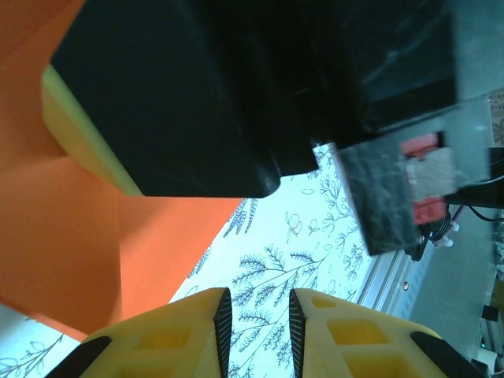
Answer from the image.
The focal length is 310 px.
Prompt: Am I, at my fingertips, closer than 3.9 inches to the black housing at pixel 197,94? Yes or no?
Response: Yes.

